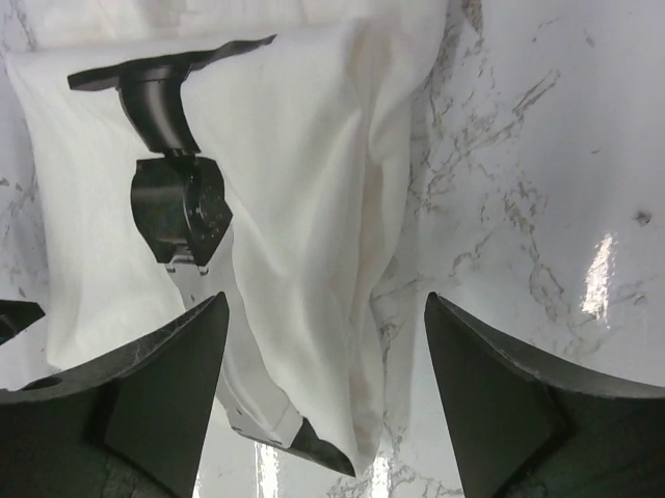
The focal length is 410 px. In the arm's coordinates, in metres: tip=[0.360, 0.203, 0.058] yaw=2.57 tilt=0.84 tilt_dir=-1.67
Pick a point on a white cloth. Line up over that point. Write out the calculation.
White cloth: at (301, 118)
Spot straight below the gripper: (342, 297)
Offset right in the picture ≈ -0.011 m
Offset up in the picture ≈ 0.068 m
Picture right, in the arm's axes = (cos(yaw), sin(yaw)) = (cos(2.57), sin(2.57)) = (-0.841, 0.541)
Picture up, in the arm's axes = (-sin(yaw), cos(yaw)) = (-0.541, -0.841)
Move = offset right × picture right + offset up × picture up = -0.011 × (-0.841, 0.541) + 0.068 × (-0.541, -0.841) = (-0.028, -0.063) m
New position = tip + move = (0.360, 0.203) + (-0.028, -0.063) = (0.332, 0.140) m
Length of the move = √((-0.028)² + (-0.063)²) = 0.069 m
Already lined up (within 0.02 m)? 0.069 ≥ 0.02, so no
